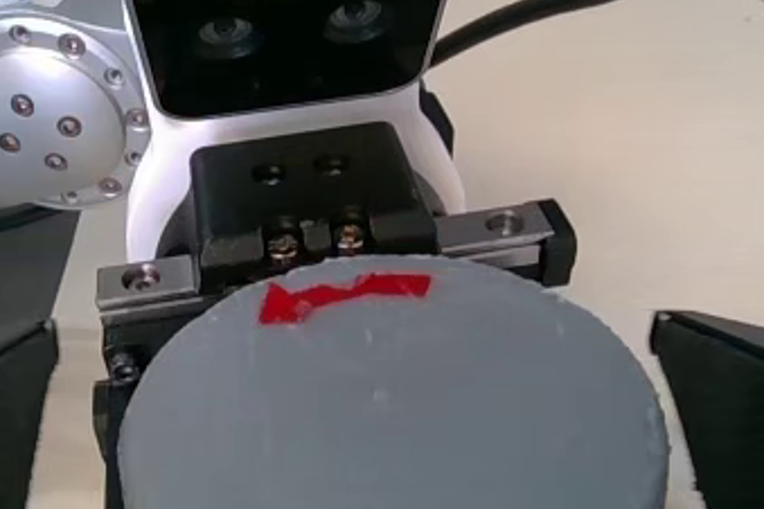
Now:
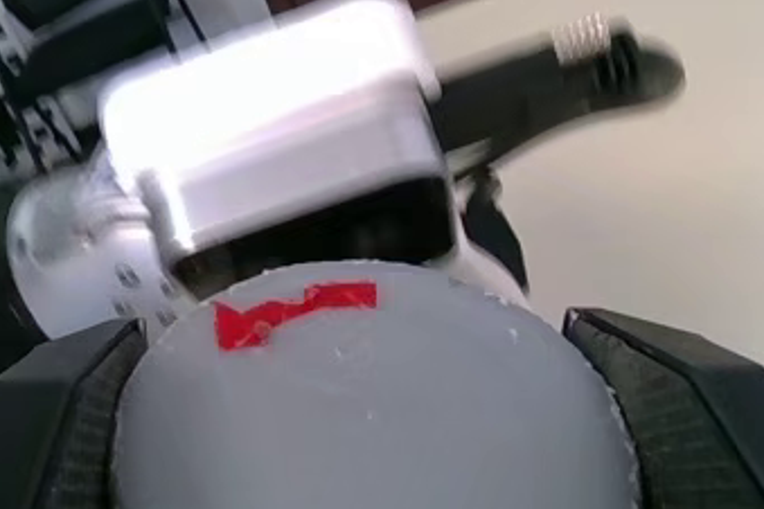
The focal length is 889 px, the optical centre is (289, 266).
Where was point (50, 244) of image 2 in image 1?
out of view
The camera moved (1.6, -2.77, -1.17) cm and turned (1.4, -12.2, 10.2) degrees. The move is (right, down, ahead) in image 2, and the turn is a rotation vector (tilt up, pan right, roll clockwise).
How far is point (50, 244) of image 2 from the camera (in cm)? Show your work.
Same point in image 1: out of view, so can't triangulate
Estimated depth: about 24.4 cm
